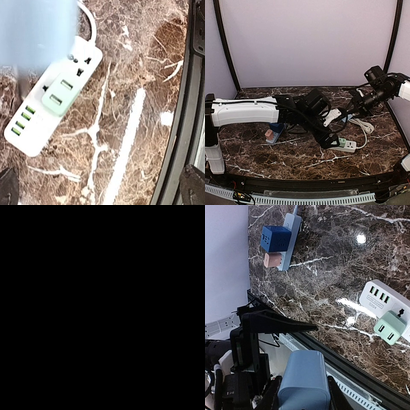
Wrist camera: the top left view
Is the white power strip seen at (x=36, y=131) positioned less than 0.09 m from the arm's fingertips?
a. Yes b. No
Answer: b. No
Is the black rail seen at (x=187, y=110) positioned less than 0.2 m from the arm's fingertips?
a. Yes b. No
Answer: b. No
